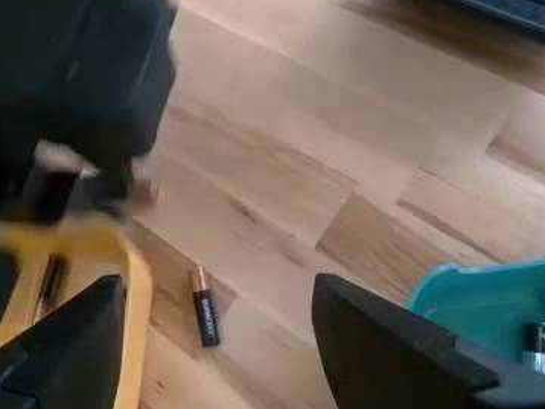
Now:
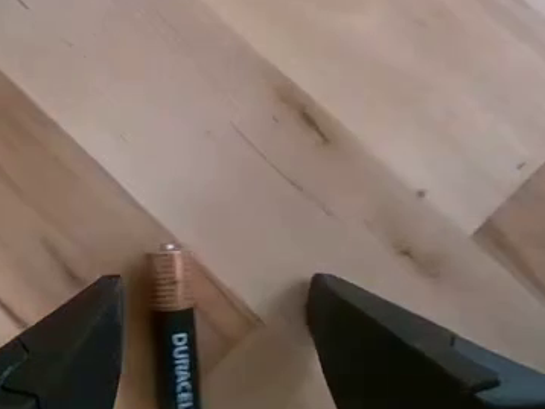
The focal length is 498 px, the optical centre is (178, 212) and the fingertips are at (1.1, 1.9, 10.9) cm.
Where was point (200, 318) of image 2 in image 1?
[212, 295]
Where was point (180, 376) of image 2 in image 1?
[206, 316]
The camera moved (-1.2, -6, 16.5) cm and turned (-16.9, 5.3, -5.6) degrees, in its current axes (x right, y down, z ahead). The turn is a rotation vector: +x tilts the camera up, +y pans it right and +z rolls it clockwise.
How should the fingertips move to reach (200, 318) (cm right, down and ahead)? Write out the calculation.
Match in image 1: (212, 295)
Lens distortion: small
Without the rotation = (212, 295) rotated by (16.9, -5.3, 5.6) degrees = (165, 148)
Disparity in y = 148 − 318 = -170 px
Pixels from centre = 148 − 212 = -64 px
Depth = (focal length × move down − pixels from centre × move ahead) ÷ disparity = (498 × (-6) − (-64) × 16.5) ÷ (-170) = (-2988 − (-1056)) ÷ (-170) = -1932 ÷ (-170) = 11.4 cm
Right of the camera = (x − centre x) × depth ÷ focal length = (200 − 178) × 11.4 ÷ 498 = 0.5 cm
Down from the camera = (y − centre y) × depth ÷ focal length = (318 − 212) × 11.4 ÷ 498 = 2.4 cm
Offset = (right, down, depth) − fingertips = (0.5, 2.4, 11.4) − (1.1, 1.9, 10.9) = (-0.6, 0.5, 0.5) cm
Would closing now pinch that exact spot? yes
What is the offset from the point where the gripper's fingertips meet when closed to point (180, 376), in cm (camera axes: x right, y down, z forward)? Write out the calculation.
Match in image 1: (206, 316)
Lens distortion: small
Without the rotation = (206, 316) rotated by (16.9, -5.3, 5.6) degrees = (157, 168)
Disparity in y = 168 − 376 = -208 px
Pixels from centre = 168 − 212 = -44 px
Depth = (focal length × move down − pixels from centre × move ahead) ÷ disparity = (498 × (-6) − (-44) × 16.5) ÷ (-208) = (-2988 − (-726)) ÷ (-208) = -2262 ÷ (-208) = 10.9 cm
Right of the camera = (x − centre x) × depth ÷ focal length = (180 − 178) × 10.9 ÷ 498 = 0.0 cm
Down from the camera = (y − centre y) × depth ÷ focal length = (376 − 212) × 10.9 ÷ 498 = 3.6 cm
Offset = (right, down, depth) − fingertips = (0.0, 3.6, 10.9) − (1.1, 1.9, 10.9) = (-1.1, 1.7, 0.0) cm
Would closing now pinch that exact spot? maybe
